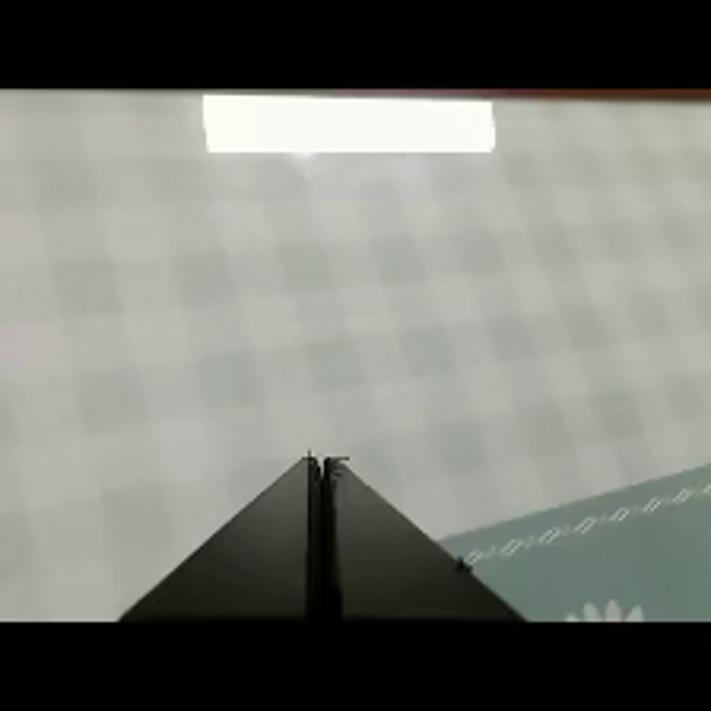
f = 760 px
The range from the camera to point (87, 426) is 45.0 cm.
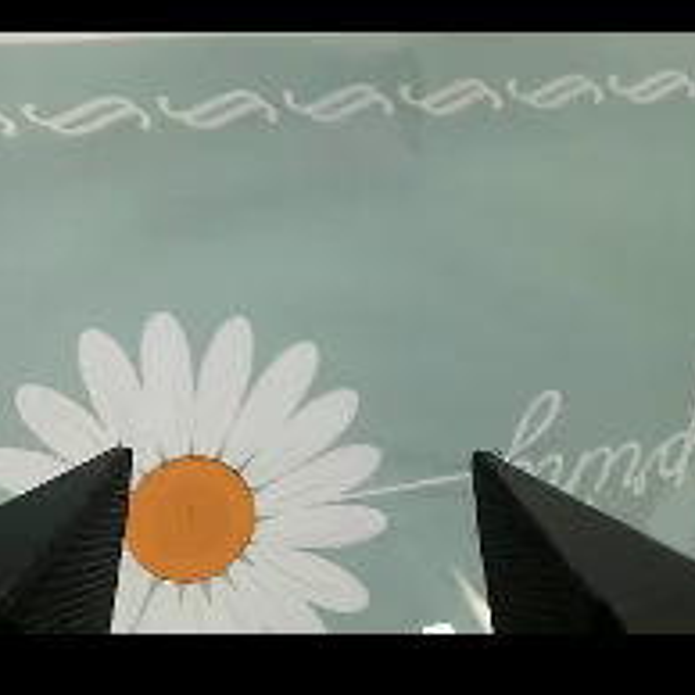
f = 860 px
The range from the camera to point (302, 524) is 25.9 cm.
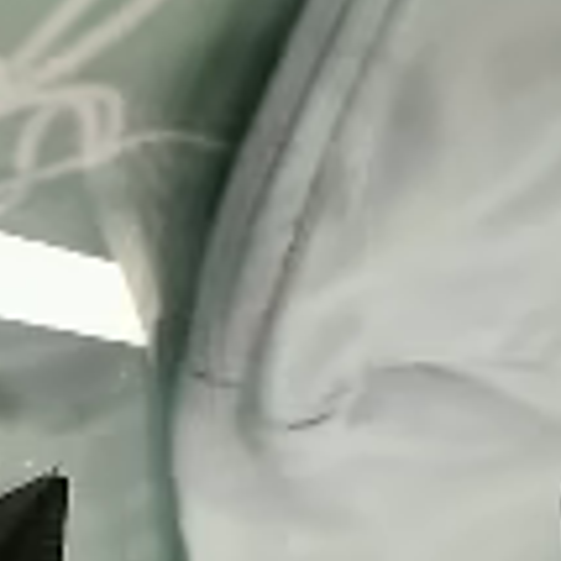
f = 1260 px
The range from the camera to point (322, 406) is 22.6 cm.
